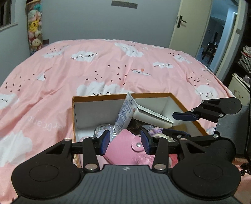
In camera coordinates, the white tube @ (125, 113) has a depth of 290 millimeters.
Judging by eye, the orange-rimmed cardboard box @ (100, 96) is 273 millimeters from the camera.
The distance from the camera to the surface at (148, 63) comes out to 737 millimeters.
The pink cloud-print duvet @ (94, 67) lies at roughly 568 millimeters from the camera.
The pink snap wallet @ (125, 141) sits 221 millimeters from the camera.
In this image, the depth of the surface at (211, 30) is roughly 3215 millimeters.
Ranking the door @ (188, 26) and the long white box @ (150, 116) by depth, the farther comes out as the door.
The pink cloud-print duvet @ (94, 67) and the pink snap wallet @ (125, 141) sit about 464 millimeters from each other.
